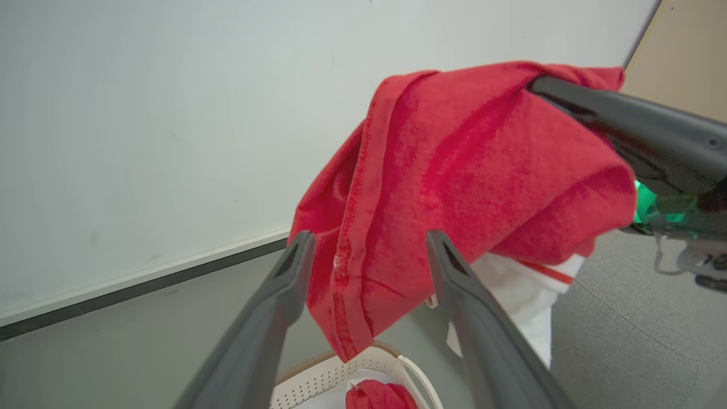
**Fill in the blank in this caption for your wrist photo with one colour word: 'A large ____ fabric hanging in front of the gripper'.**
Red

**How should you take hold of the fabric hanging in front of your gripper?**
Pinch it gently by a hanging edge or corner, keeping clear of the dark arm that it's draped on.

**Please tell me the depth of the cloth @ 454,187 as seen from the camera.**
I'd estimate 5.1 inches.

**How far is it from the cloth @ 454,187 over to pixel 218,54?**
approx 21.2 inches

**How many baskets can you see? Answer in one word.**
One

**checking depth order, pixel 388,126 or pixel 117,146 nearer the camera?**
Closer: pixel 388,126

